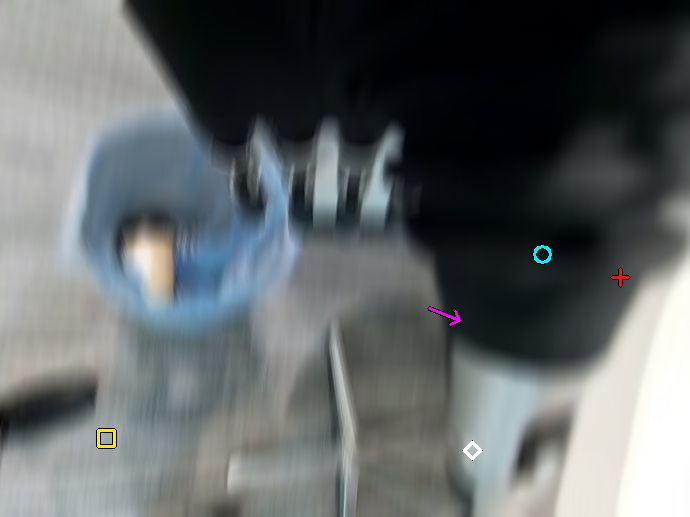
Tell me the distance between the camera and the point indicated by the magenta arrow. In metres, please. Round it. approx. 0.06 metres
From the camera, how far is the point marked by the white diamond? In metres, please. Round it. approx. 0.07 metres
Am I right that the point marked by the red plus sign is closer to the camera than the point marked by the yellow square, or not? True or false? true
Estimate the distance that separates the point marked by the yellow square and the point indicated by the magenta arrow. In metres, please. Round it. approx. 0.63 metres
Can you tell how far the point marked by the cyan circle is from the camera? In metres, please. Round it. approx. 0.05 metres
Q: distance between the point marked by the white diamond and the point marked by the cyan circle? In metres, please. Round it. approx. 0.04 metres
